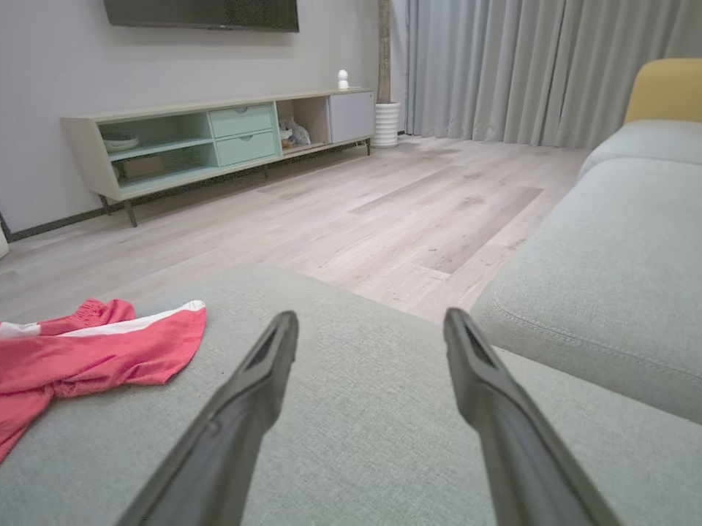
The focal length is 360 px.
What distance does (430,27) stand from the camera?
3.452 meters

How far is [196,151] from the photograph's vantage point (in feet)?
7.157

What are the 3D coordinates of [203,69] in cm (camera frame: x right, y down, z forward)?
(-87.0, -114.6, 224.4)

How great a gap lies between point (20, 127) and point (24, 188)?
0.890 ft

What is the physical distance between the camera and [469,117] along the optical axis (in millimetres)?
3516

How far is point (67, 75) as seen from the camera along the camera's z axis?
5.786 feet

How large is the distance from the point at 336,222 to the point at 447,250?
0.578 metres

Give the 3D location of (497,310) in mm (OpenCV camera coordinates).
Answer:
(209, 68, 504)

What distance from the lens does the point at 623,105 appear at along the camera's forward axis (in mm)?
2760

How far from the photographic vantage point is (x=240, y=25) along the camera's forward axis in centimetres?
226.2

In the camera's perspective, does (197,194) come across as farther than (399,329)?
Yes

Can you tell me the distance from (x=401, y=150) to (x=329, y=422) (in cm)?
322.3

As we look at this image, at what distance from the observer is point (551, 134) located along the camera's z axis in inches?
123.44

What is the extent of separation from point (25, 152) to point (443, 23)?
10.874ft

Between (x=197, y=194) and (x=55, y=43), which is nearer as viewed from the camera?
(x=55, y=43)

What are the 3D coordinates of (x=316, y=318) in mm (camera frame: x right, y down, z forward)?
(-41, 66, 428)

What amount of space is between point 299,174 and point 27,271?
161.6 centimetres

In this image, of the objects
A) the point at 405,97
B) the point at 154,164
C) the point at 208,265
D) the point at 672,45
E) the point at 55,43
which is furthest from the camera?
the point at 405,97

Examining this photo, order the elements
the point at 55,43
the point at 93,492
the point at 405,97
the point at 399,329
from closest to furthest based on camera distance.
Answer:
the point at 93,492, the point at 399,329, the point at 55,43, the point at 405,97

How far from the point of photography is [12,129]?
1660mm

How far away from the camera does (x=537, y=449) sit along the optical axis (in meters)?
0.065

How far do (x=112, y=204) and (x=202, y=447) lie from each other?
2400 mm

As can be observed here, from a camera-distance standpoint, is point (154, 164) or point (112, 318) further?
point (154, 164)
